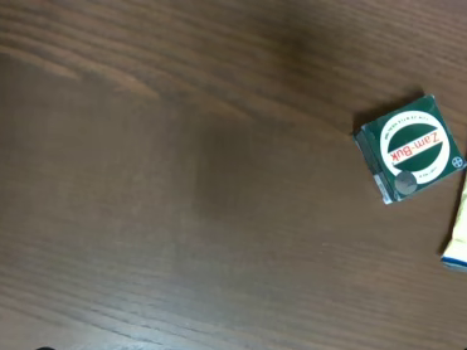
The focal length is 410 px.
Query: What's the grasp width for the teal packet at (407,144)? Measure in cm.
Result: 6.6 centimetres
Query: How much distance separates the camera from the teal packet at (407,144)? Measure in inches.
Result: 12.0 inches
